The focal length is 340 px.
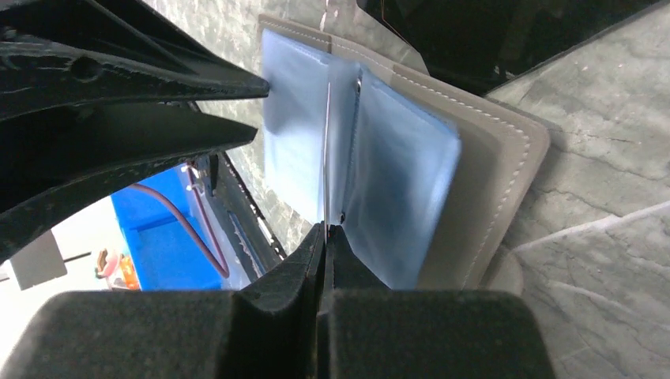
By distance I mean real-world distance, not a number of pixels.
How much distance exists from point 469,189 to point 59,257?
1.15 m

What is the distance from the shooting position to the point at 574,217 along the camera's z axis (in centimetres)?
9.2

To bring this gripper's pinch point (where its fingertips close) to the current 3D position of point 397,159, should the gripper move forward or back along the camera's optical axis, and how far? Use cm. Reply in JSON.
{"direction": "back", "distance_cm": 2.7}

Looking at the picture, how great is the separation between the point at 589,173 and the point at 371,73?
8.2 centimetres

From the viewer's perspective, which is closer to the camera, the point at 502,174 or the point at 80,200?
the point at 502,174

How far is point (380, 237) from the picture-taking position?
0.460 ft

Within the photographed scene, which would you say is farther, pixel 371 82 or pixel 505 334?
pixel 371 82

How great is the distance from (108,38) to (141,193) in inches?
20.44

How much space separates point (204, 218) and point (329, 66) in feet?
1.43

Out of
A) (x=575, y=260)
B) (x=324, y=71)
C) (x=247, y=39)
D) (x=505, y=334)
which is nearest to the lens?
(x=505, y=334)

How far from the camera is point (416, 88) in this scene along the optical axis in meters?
0.12

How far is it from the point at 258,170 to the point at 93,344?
0.862 ft

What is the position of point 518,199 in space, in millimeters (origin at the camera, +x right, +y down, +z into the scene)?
(53, 3, 101)

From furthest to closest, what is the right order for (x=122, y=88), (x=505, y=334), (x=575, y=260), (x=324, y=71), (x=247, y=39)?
(x=247, y=39) > (x=324, y=71) > (x=122, y=88) > (x=575, y=260) > (x=505, y=334)

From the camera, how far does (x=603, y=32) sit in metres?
0.08

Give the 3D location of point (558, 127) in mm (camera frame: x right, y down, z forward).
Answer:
(57, -16, 89)

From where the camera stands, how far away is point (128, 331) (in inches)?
1.22

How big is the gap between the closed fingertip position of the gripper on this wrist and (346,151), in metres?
0.04

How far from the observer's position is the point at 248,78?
0.537ft

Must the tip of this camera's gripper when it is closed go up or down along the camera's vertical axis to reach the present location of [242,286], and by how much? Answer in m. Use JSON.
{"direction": "down", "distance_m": 0.108}

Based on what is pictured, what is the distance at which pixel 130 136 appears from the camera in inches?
5.99

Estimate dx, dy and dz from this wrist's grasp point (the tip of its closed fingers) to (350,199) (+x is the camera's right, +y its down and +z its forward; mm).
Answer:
(10, -13, 13)

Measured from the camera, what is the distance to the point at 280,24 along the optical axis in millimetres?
190

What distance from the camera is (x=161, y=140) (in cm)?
15.8

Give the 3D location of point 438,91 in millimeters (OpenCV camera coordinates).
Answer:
(32, -32, 114)

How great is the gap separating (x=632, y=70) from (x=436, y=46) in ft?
0.17

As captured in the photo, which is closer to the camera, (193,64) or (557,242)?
(557,242)
